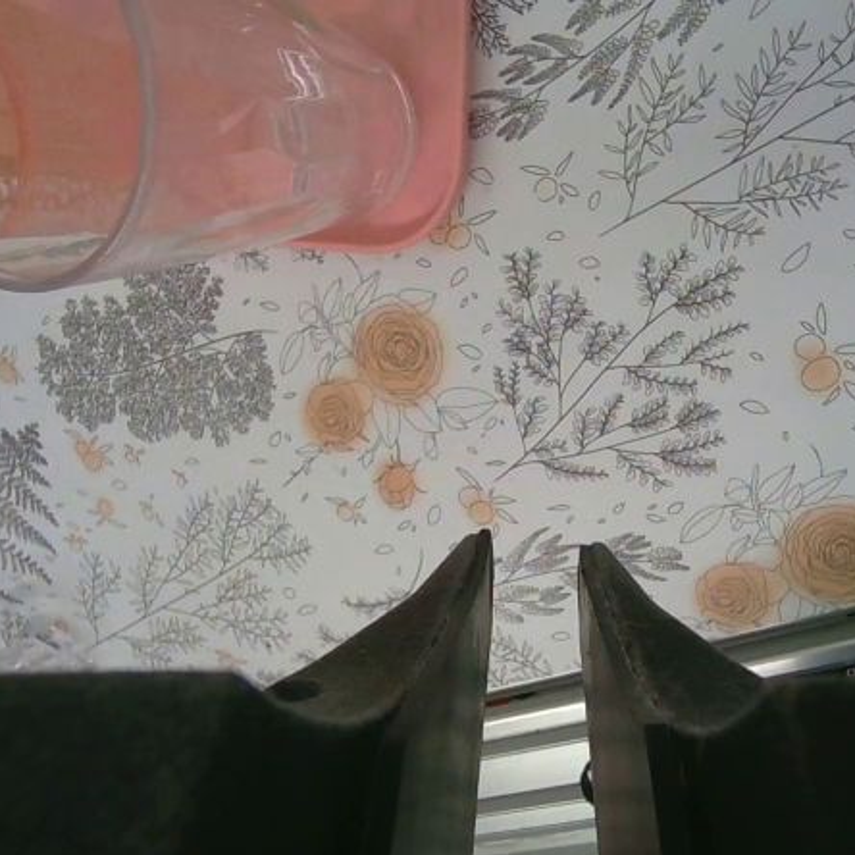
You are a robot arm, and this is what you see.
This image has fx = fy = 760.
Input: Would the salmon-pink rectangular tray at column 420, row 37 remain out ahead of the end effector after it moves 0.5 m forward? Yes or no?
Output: No.
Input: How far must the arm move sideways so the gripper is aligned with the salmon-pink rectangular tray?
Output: Left by 0.041 m.
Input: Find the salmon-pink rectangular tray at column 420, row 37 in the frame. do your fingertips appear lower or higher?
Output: Lower.
